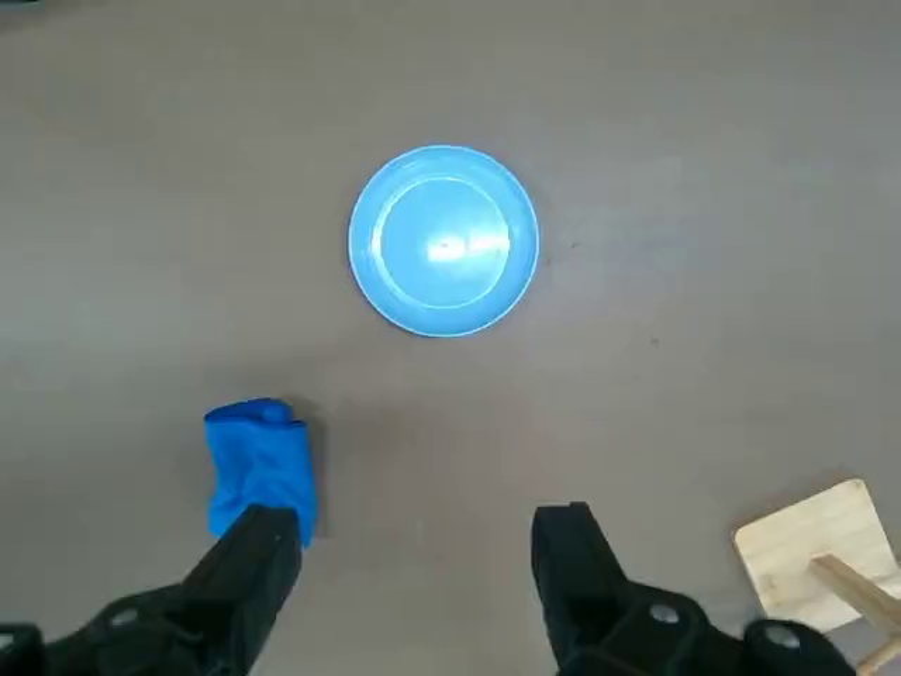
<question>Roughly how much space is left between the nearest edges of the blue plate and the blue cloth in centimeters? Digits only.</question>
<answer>14.2</answer>
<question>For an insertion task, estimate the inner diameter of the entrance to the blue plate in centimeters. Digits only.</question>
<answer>18.4</answer>
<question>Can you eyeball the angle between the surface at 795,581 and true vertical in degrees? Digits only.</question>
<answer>88</answer>
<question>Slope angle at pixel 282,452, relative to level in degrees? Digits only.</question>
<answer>5</answer>
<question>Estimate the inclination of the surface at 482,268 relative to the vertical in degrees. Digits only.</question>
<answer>89</answer>
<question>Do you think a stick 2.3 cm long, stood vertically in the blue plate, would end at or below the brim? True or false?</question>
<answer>False.</answer>
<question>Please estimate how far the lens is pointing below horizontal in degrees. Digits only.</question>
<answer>85</answer>
